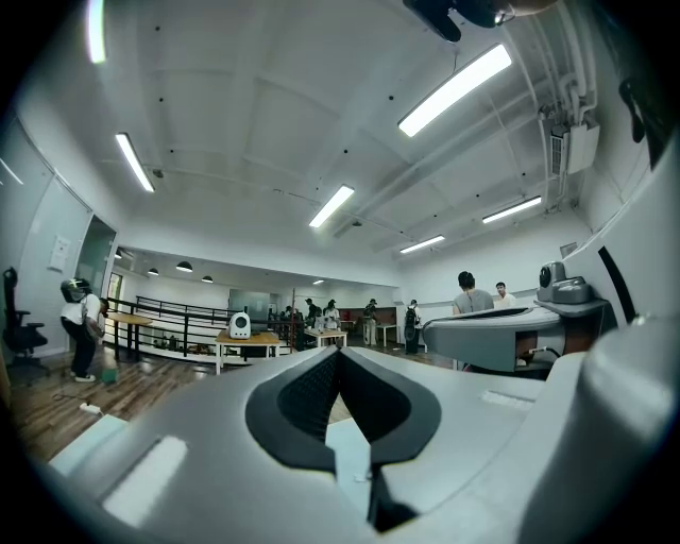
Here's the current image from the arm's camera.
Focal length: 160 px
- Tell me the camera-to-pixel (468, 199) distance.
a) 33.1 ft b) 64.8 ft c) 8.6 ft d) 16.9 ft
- c
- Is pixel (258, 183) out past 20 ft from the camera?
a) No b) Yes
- a
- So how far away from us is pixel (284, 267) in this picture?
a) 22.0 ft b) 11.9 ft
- b
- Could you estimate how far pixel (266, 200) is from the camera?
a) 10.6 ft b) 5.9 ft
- a
